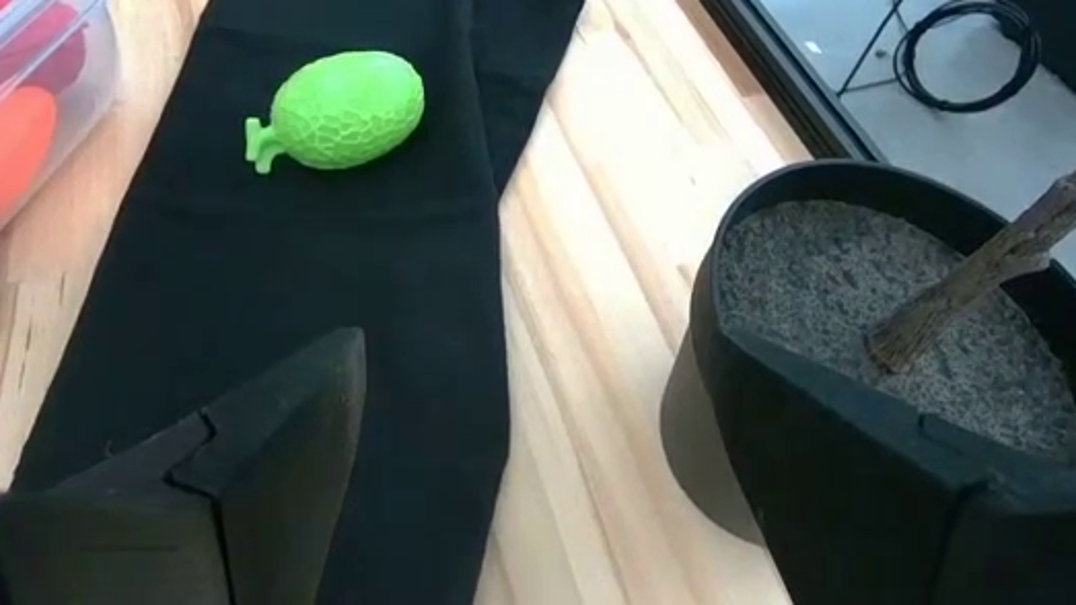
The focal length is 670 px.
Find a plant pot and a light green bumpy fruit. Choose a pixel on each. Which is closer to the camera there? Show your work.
Plant pot: at (902, 359), depth: about 18.7 cm
Light green bumpy fruit: at (342, 112), depth: about 28.6 cm
Depths: 18.7 < 28.6
Closer: plant pot
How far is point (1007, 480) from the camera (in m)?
0.060
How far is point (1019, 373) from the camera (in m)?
0.195
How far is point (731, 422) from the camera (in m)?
0.100
